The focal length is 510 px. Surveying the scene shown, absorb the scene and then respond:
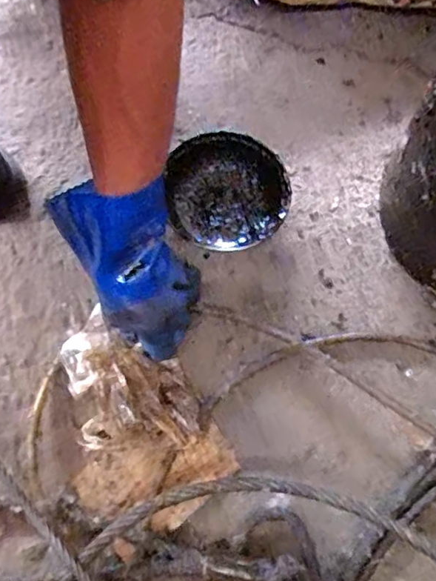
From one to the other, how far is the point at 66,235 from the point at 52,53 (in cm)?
36.4

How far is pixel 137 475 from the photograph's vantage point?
527 mm

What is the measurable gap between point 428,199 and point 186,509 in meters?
0.391

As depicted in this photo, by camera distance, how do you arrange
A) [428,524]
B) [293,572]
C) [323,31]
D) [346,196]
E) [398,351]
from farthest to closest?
[323,31] > [346,196] > [398,351] > [428,524] > [293,572]

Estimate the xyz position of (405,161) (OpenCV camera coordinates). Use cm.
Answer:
(19.2, -13.1, 54.2)

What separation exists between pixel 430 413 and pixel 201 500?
26.4 cm

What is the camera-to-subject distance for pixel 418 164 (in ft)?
1.670

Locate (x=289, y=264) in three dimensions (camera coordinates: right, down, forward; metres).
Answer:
(0.083, -0.029, 0.609)

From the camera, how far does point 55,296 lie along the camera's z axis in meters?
0.586

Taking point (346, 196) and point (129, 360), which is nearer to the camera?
point (129, 360)

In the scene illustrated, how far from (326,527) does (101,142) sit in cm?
42.8

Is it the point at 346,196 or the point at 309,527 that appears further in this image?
the point at 346,196

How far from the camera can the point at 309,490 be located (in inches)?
18.71

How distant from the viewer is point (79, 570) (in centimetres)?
45.5

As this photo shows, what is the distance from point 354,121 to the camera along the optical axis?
684 millimetres

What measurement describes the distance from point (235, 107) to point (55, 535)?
0.550 meters

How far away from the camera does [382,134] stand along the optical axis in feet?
2.201

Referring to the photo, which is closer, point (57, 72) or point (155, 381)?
point (155, 381)

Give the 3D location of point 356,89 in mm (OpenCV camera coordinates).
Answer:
(181, -263, 699)

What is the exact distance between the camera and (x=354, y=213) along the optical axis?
0.637 m

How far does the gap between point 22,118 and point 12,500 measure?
18.35 inches

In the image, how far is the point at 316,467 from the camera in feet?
1.766

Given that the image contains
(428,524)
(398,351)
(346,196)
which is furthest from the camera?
(346,196)
